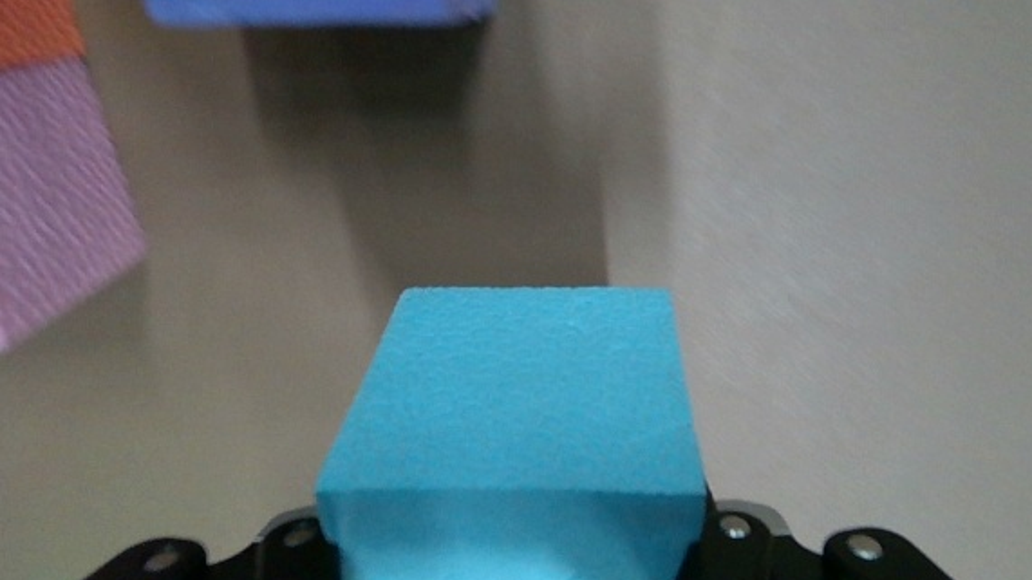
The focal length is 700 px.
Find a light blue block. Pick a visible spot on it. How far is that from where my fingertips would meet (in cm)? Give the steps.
Where the fingertips would meet: pixel (536, 458), depth ≈ 16.4 cm
Light blue block: pixel (512, 485), depth ≈ 10.5 cm
Ahead = object depth − fingertip depth = 10.5 − 16.4 = -5.9 cm
Right of the fingertips ≈ 0.0 cm
Down from the fingertips ≈ -1.7 cm
Distance = √(ahead² + right² + down²) = √((-5.9)² + 0.0² + (-1.7)²) = 6.1 cm
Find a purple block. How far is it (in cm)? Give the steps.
Position in the image: (69, 232)
Edge pixels: (72, 58), (72, 306)
Size in pixels = 306 − 58 = 248 px
Actual size ≈ 6.7 cm
Distance from the camera = focal length × actual size / size in pixels = 700 × 6.7 / 248 = 18.9 cm
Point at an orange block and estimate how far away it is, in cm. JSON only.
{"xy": [38, 24], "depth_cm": 17.7}
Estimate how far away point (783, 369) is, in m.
0.218
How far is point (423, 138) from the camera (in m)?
0.198
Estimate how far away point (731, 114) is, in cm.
19.4
